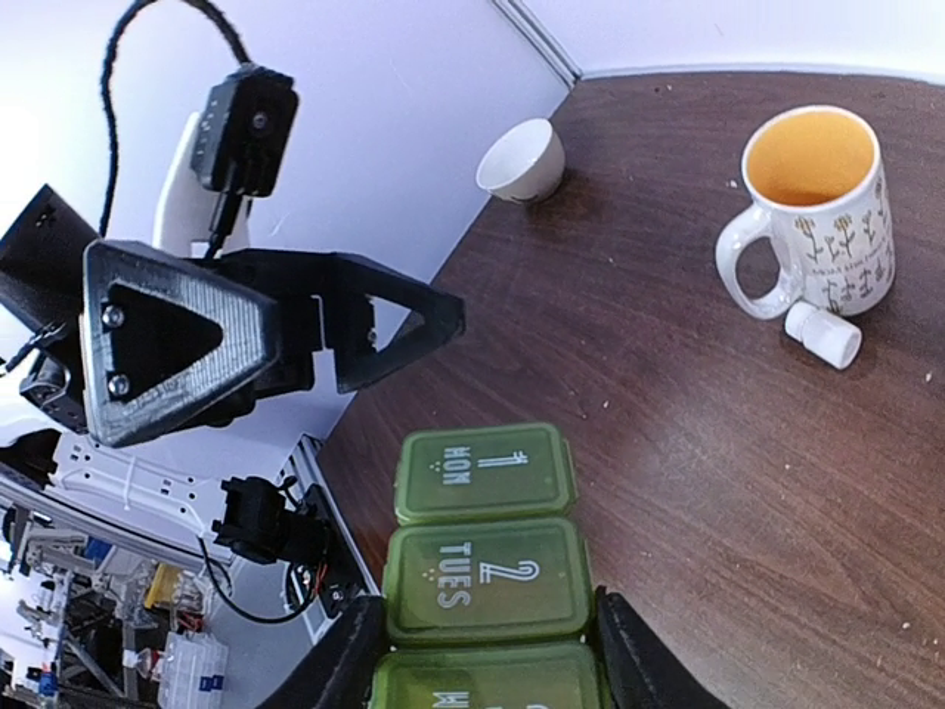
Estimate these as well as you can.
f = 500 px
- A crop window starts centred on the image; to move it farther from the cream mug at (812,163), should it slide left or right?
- left
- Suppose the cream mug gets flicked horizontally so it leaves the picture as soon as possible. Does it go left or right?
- right
